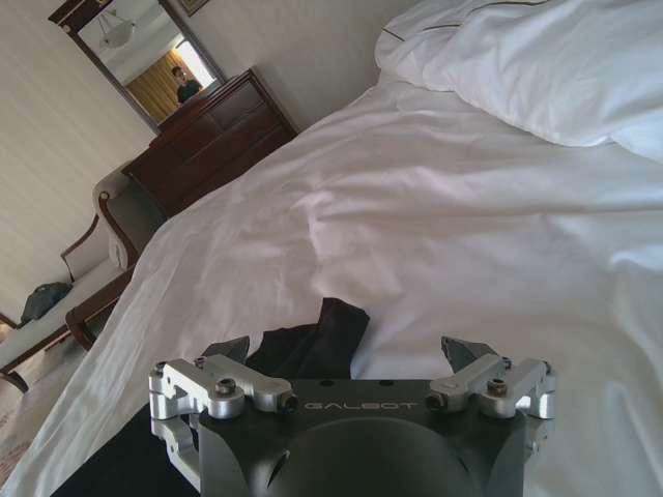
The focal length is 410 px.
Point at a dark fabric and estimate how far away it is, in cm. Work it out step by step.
Pixel: (49, 294)
Edges: (20, 319), (61, 283)
Apparent size = √((61 - 20)² + (319 - 283)²) = 55 px
True size ≈ 47.5 cm
Depth = focal length · true size / apparent size = 410 · 47.5 / 55 = 354.1 cm
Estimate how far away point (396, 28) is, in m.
1.17
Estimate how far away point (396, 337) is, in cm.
40.4
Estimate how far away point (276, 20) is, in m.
2.94
